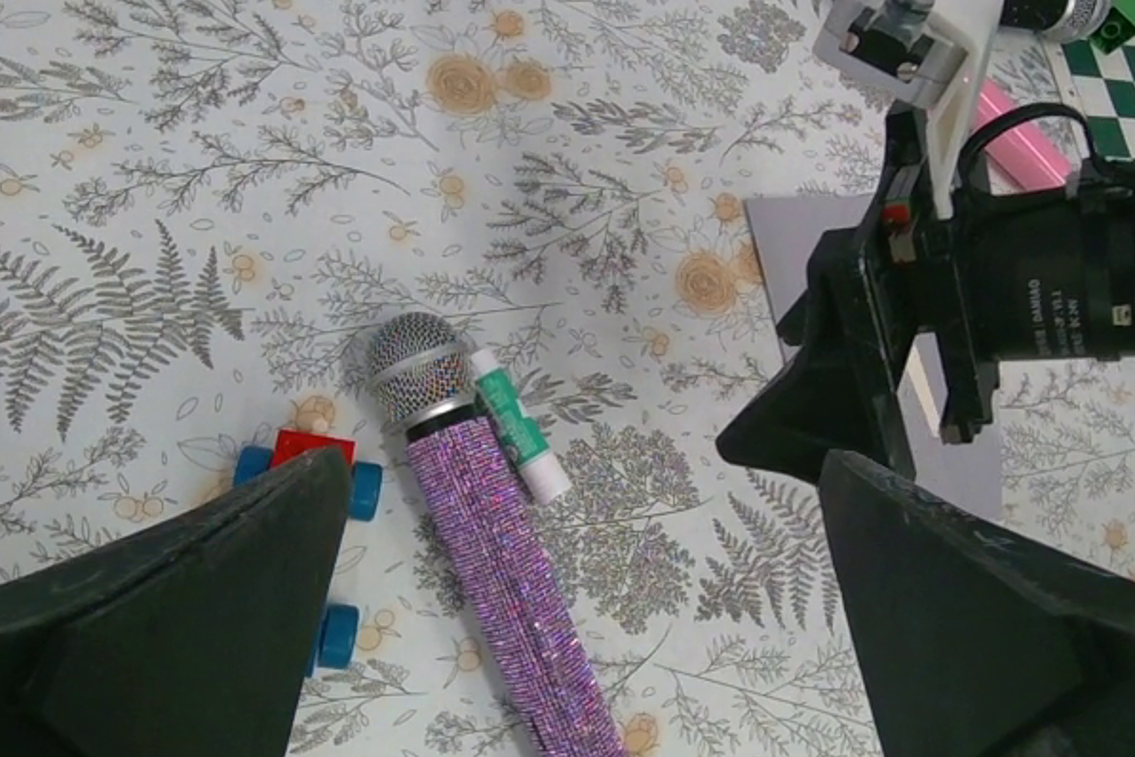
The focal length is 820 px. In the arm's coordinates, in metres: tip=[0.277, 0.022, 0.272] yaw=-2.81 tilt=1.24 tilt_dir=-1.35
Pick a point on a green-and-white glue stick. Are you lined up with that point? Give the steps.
Green-and-white glue stick: at (533, 457)
Where the gripper would land if lowered straight down: (409, 587)
Offset right in the picture ≈ 0.053 m
Offset up in the picture ≈ 0.062 m
Picture right, in the arm's axes = (cos(yaw), sin(yaw)) = (cos(-2.81), sin(-2.81)) = (-0.946, -0.326)
Picture up, in the arm's axes = (-sin(yaw), cos(yaw)) = (0.326, -0.946)
Move = offset right × picture right + offset up × picture up = 0.053 × (-0.946, -0.326) + 0.062 × (0.326, -0.946) = (-0.030, -0.076) m
New position = tip + move = (0.277, 0.022) + (-0.030, -0.076) = (0.247, -0.054) m
Length of the move = √((-0.030)² + (-0.076)²) = 0.082 m
Lined up (within 0.02 m)? 0.082 ≥ 0.02, so no
